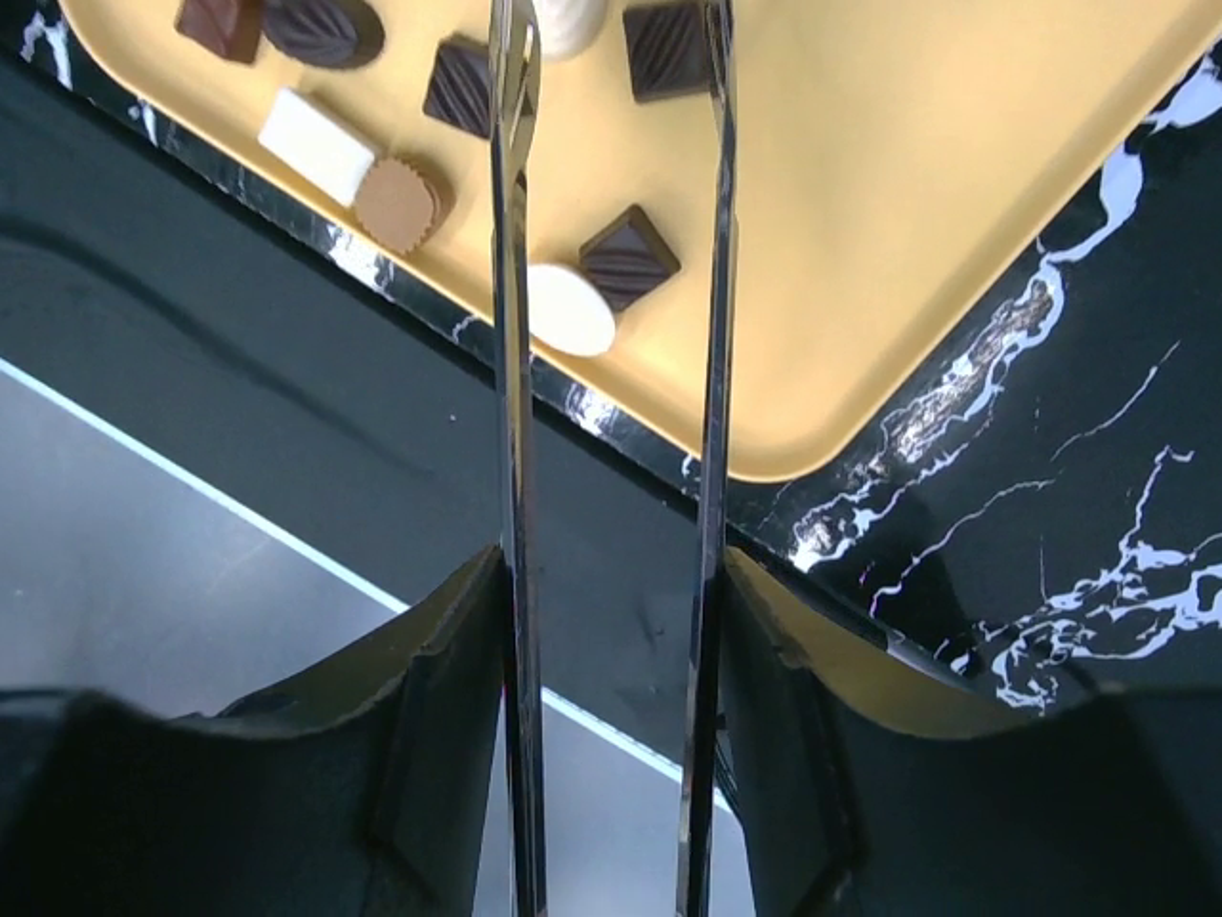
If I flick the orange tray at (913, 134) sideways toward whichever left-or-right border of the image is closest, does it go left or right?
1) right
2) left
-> 1
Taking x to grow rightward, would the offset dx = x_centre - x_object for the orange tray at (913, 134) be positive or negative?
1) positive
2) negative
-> 2
